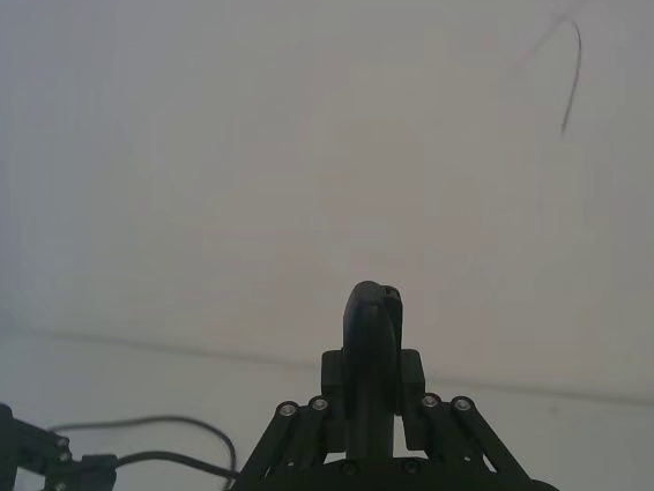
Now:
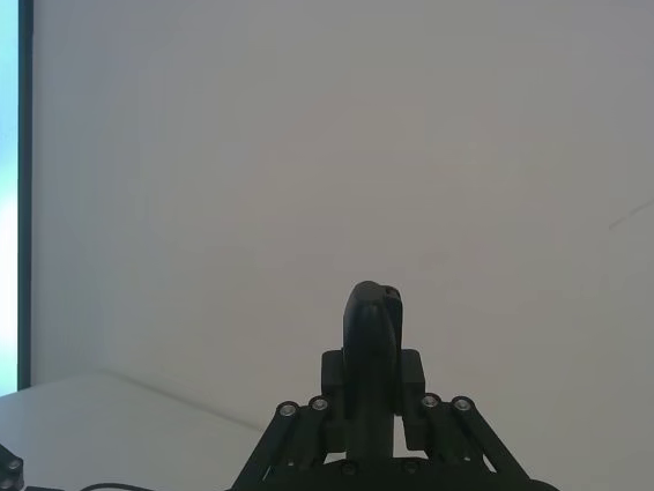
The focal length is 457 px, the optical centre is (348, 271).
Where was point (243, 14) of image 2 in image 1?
out of view
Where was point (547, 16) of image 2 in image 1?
out of view
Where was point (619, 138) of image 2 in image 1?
out of view
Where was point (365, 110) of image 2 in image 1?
out of view
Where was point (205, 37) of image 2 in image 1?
out of view
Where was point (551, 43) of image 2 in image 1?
out of view
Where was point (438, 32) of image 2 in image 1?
out of view
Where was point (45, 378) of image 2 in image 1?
out of view
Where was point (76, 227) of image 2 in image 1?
out of view
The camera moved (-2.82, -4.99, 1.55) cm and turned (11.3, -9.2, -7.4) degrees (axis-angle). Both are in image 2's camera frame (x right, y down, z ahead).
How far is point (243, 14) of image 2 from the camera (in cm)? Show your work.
Same point in image 1: out of view, so can't triangulate
Depth ~ 56.8 cm
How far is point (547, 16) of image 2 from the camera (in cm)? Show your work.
Same point in image 1: out of view, so can't triangulate
Depth ~ 42.5 cm
